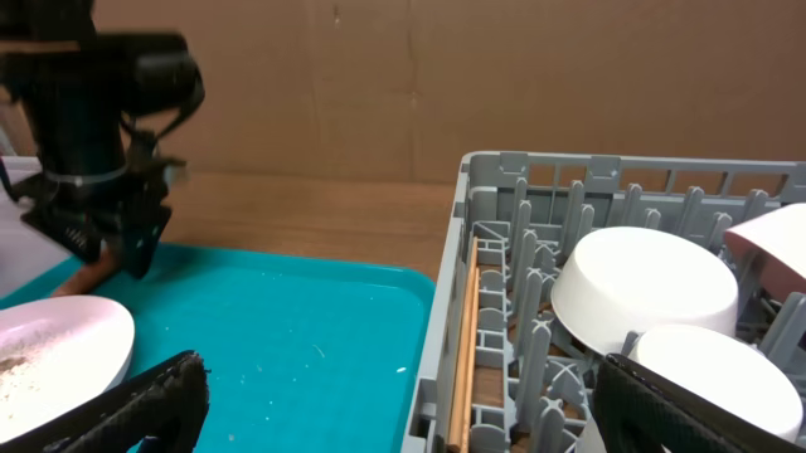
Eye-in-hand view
Which direction and how far sideways to align the fingertips with the rack located at column 505, row 170?

Something like 11.4 cm right.

Suppose you drive the end effector forward by 19 cm. Would you still come up short of the rack located at column 505, row 170? Return a boolean.

True

